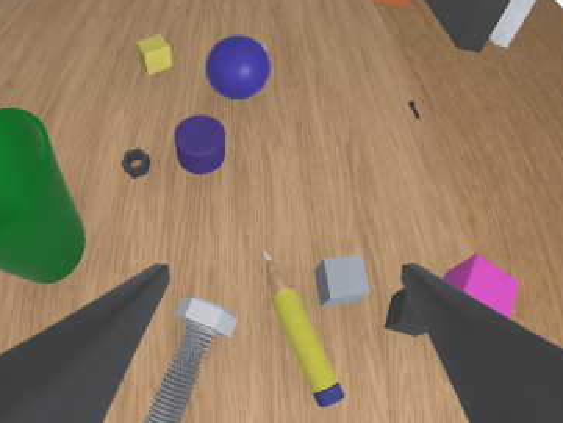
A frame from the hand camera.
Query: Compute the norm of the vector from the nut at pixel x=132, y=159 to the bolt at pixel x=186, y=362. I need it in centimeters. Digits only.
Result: 15.8
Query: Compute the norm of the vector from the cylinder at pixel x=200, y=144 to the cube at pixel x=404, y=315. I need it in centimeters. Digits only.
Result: 17.9
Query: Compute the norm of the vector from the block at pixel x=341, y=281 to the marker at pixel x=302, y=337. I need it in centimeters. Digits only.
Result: 4.2
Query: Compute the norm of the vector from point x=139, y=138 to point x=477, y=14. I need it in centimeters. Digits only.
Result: 218.3
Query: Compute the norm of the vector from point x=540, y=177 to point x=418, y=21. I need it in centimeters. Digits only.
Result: 129.3
